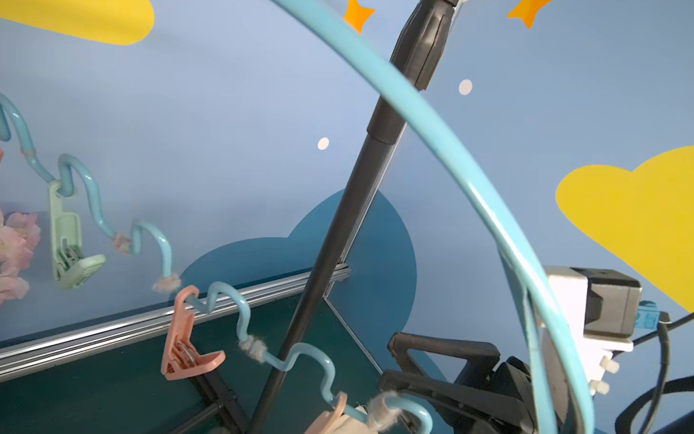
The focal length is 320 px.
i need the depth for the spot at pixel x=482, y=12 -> 22.9in.
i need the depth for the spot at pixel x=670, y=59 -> 16.6in.
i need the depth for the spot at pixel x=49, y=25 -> 12.5in.
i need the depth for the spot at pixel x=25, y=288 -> 12.8in.
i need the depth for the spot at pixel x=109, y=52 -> 14.1in.
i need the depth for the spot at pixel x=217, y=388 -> 21.5in.
